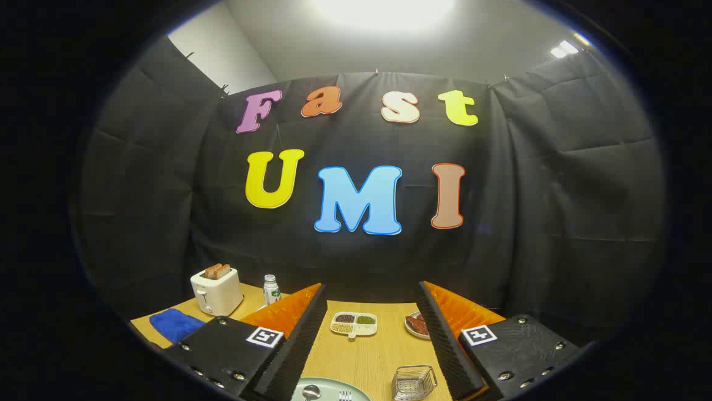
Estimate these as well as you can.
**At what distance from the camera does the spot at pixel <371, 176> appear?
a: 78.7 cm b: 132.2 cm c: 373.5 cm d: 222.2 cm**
a

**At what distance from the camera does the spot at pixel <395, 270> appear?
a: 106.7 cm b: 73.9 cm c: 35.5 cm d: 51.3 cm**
b

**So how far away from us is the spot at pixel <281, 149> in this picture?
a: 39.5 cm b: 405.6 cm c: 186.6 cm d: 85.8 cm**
d

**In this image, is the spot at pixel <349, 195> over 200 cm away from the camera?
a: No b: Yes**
a

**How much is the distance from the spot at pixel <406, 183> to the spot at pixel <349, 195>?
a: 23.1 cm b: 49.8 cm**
a

